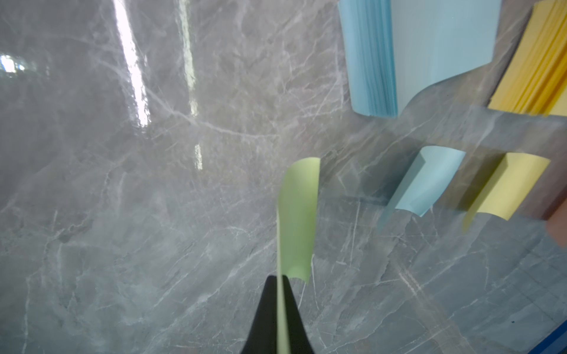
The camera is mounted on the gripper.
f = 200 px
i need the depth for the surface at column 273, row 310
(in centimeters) Roughly 7.1 centimeters.
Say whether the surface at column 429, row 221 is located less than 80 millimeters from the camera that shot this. no
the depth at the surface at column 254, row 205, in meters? Its depth is about 0.144 meters.
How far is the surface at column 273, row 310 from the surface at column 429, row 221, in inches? About 6.5 inches.
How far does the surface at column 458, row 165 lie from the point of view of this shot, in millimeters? Maybe 140 millimeters.
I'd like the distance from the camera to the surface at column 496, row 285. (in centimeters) Its depth is about 22.5 centimeters.
